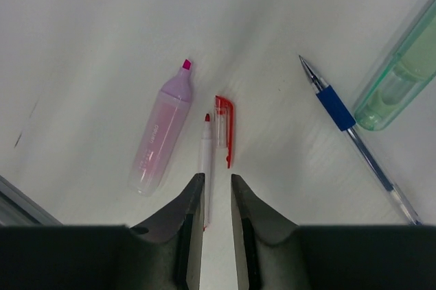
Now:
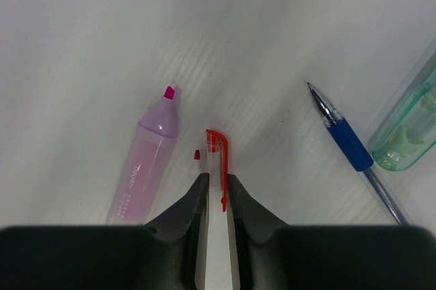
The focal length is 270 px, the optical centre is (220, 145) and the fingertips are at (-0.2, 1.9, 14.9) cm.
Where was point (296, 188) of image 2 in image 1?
[290, 146]
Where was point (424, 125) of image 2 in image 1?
[399, 90]
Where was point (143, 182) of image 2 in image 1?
[162, 138]
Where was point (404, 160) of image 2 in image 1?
[381, 121]
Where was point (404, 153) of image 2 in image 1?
[382, 114]
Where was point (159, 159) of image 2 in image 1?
[176, 119]
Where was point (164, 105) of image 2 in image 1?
[182, 74]
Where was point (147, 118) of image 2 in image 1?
[168, 86]
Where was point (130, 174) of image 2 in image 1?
[151, 132]
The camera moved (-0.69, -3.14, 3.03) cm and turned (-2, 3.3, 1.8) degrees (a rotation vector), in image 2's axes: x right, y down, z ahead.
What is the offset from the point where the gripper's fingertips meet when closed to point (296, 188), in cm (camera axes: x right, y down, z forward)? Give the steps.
Match in image 1: (290, 146)
Lens distortion: small
Corrected for the turn = (290, 146) rotated by (2, -3.3, -1.8) degrees = (274, 135)
Disparity in y = 135 - 188 = -53 px
Pixels from centre = 135 - 145 = -10 px
Depth = (focal length * move down - pixels from centre * move ahead) / disparity = (270 * (-3.14) - (-10) * 3.03) / (-53) = (-847.8 - (-30.3)) / (-53) = -817.5 / (-53) = 15.4 cm
Right of the camera = (x - centre x) * depth / focal length = (296 - 220) * 15.4 / 270 = 4.3 cm
Down from the camera = (y - centre y) * depth / focal length = (188 - 145) * 15.4 / 270 = 2.5 cm
From the fingertips = (right, down, depth) - fingertips = (4.3, 2.5, 15.4) - (-0.2, 1.9, 14.9) = (4.5, 0.6, 0.5) cm
Would closing now pinch that exact spot? maybe
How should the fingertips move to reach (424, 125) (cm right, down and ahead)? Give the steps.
Match in image 1: (399, 90)
Lens distortion: small
Corrected for the turn = (399, 90) rotated by (2, -3.3, -1.8) degrees = (377, 77)
Disparity in y = 77 - 125 = -48 px
Pixels from centre = 77 - 145 = -68 px
Depth = (focal length * move down - pixels from centre * move ahead) / disparity = (270 * (-3.14) - (-68) * 3.03) / (-48) = (-847.8 - (-206.04)) / (-48) = -641.76 / (-48) = 13.4 cm
Right of the camera: about 10.3 cm
Down from the camera: about -1.0 cm
From the fingertips = (right, down, depth) - fingertips = (10.3, -1.0, 13.4) - (-0.2, 1.9, 14.9) = (10.5, -2.9, -1.5) cm
Would closing now pinch that exact spot? no
